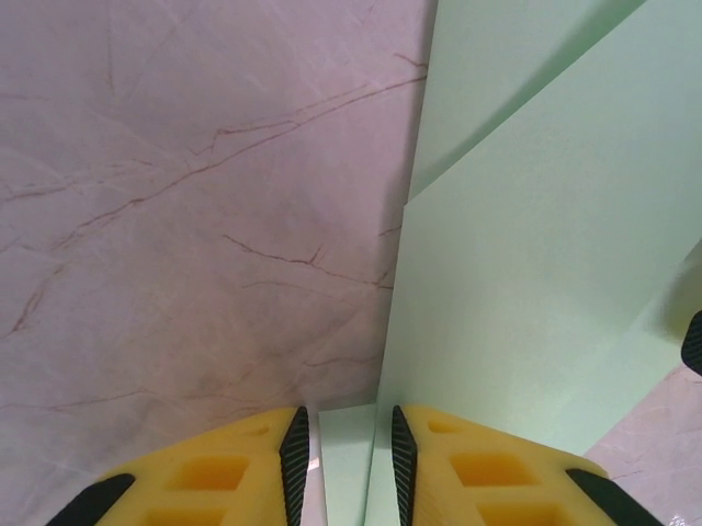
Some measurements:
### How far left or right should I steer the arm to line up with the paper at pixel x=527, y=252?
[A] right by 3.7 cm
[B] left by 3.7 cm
A

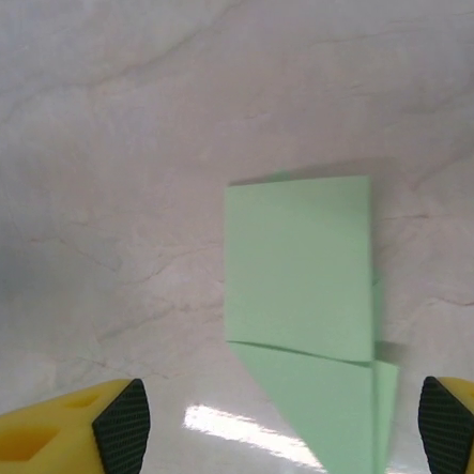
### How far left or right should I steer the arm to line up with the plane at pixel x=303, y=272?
right by 1.4 cm

